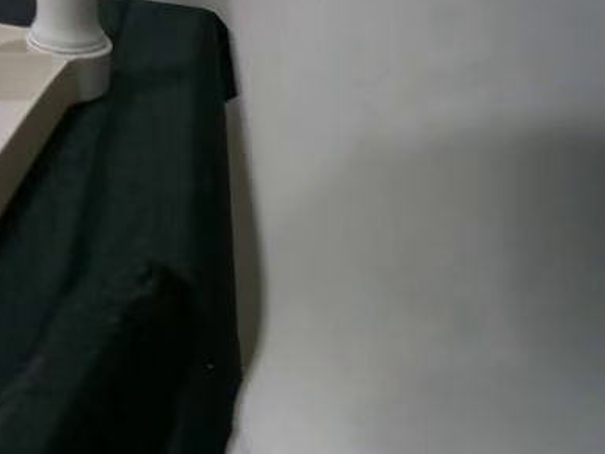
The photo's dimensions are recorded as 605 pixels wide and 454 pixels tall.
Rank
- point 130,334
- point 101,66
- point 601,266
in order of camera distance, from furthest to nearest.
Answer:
point 101,66
point 130,334
point 601,266

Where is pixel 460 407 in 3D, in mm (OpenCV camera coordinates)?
(13, 15, 50)

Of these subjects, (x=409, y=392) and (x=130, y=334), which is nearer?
(x=409, y=392)

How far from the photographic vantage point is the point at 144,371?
0.261ft

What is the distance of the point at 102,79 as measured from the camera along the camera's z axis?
0.427 m

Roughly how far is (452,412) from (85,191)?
0.315 meters

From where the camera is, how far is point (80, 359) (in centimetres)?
7.3

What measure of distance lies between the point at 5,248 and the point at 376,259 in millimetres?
278

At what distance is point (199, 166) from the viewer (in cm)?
37.3

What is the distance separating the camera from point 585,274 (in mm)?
47

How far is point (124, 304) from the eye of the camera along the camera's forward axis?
8.7cm

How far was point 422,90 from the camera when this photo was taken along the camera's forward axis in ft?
0.180

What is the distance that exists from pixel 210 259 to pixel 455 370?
0.841ft

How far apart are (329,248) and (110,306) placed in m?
0.038

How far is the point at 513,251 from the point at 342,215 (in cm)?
1.8

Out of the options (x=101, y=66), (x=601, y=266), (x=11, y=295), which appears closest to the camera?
(x=601, y=266)

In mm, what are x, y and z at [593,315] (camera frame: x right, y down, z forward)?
(23, 7, 48)

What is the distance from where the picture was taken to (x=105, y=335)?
0.252ft

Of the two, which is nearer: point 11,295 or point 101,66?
point 11,295

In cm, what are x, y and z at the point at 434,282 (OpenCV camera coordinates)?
(1.1, 0.5, 5.2)

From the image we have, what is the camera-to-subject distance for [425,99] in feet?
0.178

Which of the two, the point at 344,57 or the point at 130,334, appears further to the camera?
the point at 130,334

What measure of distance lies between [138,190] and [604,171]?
0.318m
